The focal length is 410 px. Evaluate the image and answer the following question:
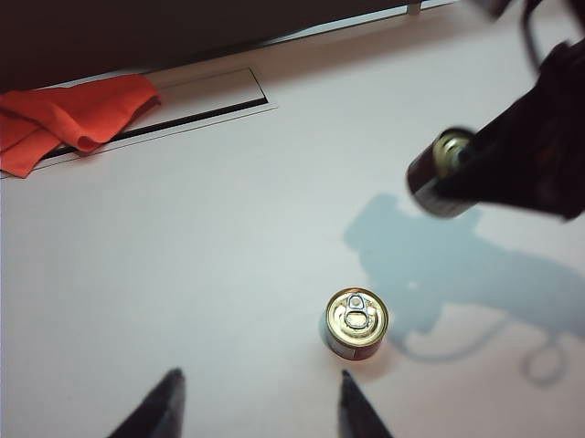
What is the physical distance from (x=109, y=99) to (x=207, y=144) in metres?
0.160

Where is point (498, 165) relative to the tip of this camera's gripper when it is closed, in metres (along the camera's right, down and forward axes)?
(0.120, -0.069, 0.139)

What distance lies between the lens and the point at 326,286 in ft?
1.377

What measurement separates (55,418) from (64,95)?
0.434 meters

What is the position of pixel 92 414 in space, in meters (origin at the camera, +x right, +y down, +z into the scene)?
(-0.175, 0.165, 0.352)

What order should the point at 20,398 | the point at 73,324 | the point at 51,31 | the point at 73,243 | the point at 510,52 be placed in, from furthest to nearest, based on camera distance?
the point at 510,52 → the point at 51,31 → the point at 73,243 → the point at 73,324 → the point at 20,398

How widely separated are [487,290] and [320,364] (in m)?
0.182

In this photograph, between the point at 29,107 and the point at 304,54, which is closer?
the point at 29,107

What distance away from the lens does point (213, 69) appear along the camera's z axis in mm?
654

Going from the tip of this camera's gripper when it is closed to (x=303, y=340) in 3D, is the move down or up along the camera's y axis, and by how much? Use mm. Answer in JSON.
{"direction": "down", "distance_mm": 74}

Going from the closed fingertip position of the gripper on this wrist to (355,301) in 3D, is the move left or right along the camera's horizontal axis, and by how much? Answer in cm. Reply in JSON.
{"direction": "right", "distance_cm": 5.8}

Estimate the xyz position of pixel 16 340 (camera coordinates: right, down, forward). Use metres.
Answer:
(-0.268, 0.114, 0.393)

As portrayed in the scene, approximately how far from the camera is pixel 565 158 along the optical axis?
190 mm

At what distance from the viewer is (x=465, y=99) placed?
592mm

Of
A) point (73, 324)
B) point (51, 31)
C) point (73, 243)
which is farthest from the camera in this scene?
point (51, 31)

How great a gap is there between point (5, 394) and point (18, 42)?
0.439m

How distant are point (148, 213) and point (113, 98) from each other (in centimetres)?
20.8

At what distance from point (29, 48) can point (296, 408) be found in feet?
1.854

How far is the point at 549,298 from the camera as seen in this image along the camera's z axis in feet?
1.327

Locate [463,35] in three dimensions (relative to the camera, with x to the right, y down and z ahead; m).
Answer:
(0.272, -0.309, 0.694)

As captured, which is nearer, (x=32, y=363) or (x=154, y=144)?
(x=32, y=363)

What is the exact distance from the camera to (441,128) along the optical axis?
1.832 ft

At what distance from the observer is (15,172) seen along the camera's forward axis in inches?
20.60

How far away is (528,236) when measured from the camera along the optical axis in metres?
0.449

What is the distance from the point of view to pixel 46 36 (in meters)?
0.548

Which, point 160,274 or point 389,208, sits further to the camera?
point 389,208

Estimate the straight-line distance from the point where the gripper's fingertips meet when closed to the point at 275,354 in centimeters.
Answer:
29.7
